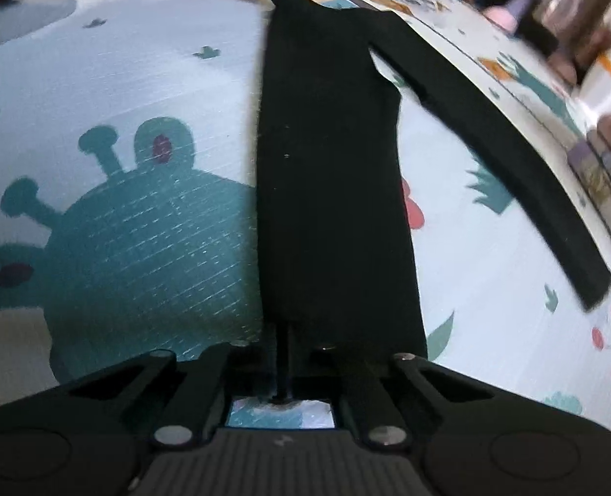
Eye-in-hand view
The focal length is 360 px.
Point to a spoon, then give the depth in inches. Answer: I don't see any spoon in this image.
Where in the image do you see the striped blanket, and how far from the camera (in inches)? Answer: I can't see the striped blanket here.
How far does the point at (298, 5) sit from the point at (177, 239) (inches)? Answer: 13.7 in or so.
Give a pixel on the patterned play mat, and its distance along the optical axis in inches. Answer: (129, 227), 7.3 in
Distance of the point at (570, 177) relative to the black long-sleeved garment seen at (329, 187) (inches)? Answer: Approximately 15.7 in.
